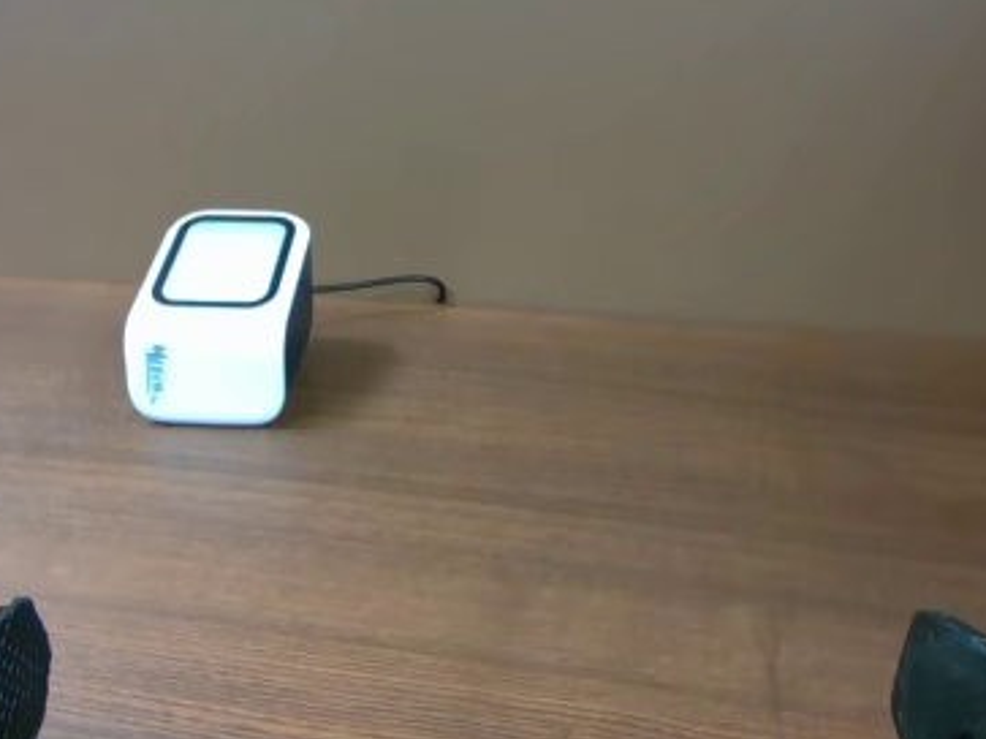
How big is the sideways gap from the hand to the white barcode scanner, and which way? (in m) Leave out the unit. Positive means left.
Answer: 0.141
